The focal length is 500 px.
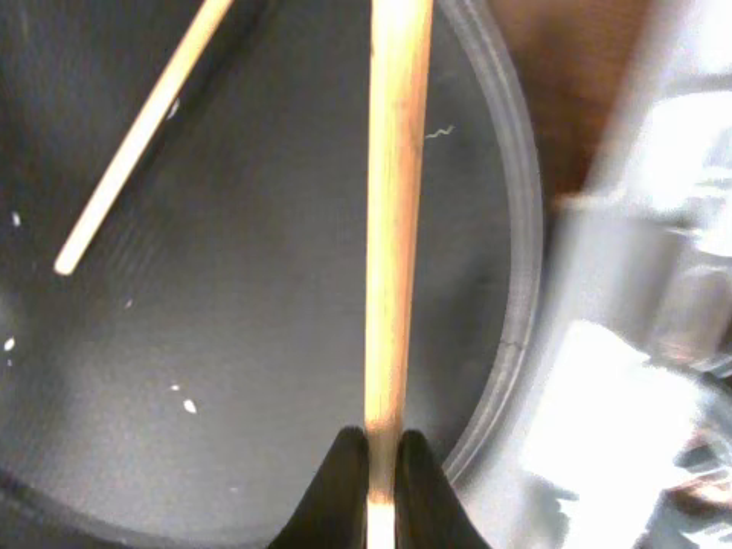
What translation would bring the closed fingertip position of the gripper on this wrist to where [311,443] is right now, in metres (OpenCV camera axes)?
(-0.029, 0.048, 0.149)

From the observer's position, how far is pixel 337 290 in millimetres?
224

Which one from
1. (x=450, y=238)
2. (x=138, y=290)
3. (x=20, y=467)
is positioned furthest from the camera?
(x=20, y=467)

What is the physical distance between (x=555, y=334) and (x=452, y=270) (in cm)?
5.1

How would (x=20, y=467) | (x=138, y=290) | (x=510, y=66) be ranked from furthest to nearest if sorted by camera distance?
(x=20, y=467), (x=138, y=290), (x=510, y=66)

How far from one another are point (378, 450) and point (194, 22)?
19.1 cm

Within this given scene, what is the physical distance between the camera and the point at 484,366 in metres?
0.219

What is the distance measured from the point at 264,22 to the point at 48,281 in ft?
0.520

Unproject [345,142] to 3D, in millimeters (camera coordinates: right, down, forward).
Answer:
(-8, -56, 209)

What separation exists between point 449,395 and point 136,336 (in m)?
0.152

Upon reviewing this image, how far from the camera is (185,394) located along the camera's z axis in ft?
0.807

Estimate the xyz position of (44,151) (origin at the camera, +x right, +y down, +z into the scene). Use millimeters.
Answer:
(-144, -55, 225)

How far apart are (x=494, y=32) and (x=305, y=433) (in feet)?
0.641

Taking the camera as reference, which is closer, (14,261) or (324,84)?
(324,84)

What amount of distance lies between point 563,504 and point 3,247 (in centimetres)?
26.5

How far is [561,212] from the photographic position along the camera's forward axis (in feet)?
0.648

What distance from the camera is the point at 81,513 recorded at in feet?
0.884

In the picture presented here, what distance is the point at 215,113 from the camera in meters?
0.213

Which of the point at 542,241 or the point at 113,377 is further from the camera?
the point at 113,377

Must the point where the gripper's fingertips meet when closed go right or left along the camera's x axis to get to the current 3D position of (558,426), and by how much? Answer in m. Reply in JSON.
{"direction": "right", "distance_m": 0.064}

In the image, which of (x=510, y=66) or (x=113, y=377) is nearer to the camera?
(x=510, y=66)

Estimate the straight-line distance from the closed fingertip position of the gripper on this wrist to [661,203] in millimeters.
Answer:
116

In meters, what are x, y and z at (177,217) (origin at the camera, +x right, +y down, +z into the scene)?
(-0.085, -0.026, 0.226)

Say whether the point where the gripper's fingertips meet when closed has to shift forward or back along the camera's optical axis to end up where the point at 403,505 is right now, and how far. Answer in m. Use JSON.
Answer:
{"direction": "back", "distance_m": 0.028}

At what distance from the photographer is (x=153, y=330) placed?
240mm

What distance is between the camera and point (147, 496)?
0.262 m

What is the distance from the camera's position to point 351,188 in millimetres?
213
